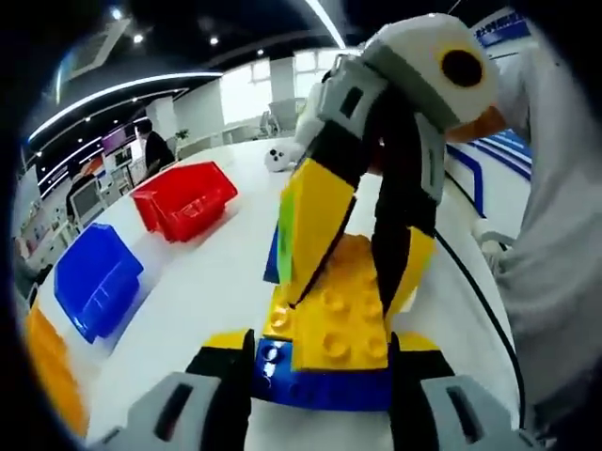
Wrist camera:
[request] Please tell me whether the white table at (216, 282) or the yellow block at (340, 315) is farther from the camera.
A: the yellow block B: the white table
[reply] B
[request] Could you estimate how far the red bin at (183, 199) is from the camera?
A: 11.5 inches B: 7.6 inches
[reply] A
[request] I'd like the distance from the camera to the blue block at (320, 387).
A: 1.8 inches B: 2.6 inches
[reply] B
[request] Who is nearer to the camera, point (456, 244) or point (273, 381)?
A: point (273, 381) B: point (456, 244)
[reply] A
